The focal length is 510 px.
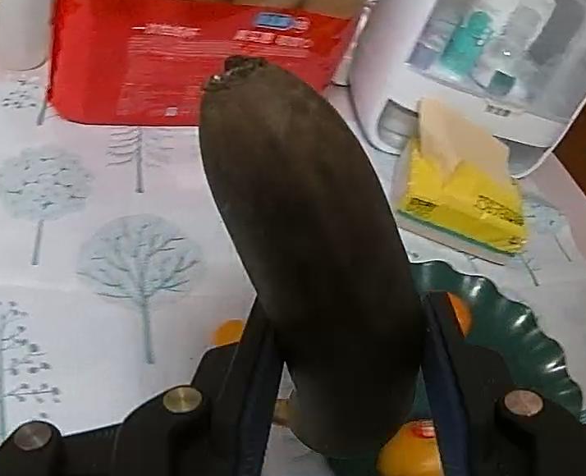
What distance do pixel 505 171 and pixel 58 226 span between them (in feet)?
1.418

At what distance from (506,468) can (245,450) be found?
0.140 ft

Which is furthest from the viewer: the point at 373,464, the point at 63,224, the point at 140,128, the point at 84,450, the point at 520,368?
the point at 140,128

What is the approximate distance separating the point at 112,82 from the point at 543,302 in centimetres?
46.5

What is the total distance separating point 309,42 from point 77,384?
0.341m

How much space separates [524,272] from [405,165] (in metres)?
0.172

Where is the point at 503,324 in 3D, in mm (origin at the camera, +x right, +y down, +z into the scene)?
(182, 80, 413)

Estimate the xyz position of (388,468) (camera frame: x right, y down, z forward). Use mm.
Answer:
(55, 142, 283)

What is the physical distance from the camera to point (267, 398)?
97 millimetres

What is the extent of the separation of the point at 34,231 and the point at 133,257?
0.081 meters

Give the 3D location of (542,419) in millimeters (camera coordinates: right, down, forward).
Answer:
(40, 31, 72)

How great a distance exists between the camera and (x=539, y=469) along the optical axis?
6.3cm

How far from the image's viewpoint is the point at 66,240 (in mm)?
355

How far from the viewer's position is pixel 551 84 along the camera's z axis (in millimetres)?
498

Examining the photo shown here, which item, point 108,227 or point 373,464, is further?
point 108,227

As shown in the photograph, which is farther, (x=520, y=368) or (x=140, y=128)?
(x=140, y=128)

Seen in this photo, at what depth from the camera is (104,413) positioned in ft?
0.937

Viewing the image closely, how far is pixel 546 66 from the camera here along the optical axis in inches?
19.28

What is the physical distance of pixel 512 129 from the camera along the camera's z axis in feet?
1.672

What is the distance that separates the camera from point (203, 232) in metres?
0.405

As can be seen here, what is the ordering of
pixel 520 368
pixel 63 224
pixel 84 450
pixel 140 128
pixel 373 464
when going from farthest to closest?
pixel 140 128
pixel 520 368
pixel 63 224
pixel 373 464
pixel 84 450

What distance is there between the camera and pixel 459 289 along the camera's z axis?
0.419m

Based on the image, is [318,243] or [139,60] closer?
[318,243]
